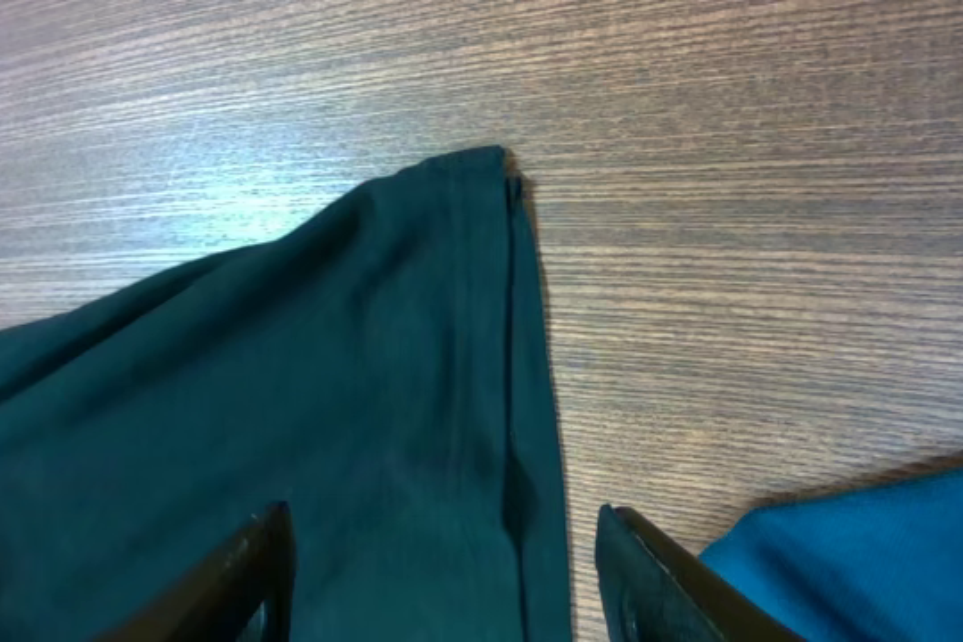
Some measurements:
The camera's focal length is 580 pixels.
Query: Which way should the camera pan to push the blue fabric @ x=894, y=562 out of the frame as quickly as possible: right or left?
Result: left
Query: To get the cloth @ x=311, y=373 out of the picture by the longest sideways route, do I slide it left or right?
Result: right
